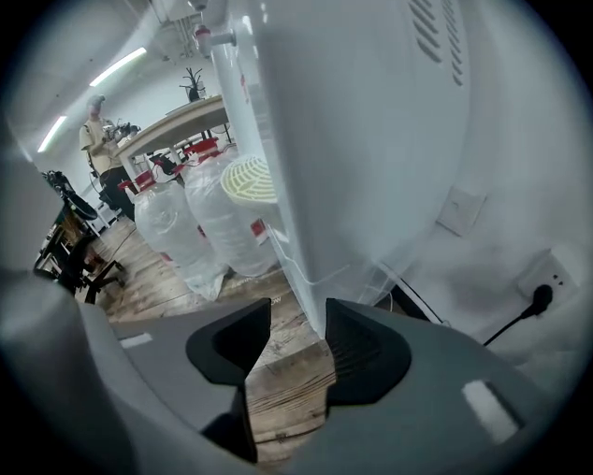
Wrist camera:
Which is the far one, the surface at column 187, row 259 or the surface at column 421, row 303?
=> The surface at column 187, row 259.
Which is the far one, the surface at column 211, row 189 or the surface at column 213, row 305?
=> The surface at column 213, row 305.
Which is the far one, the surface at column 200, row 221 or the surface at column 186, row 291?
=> The surface at column 186, row 291.
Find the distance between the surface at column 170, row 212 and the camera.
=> Approx. 37.2 cm.
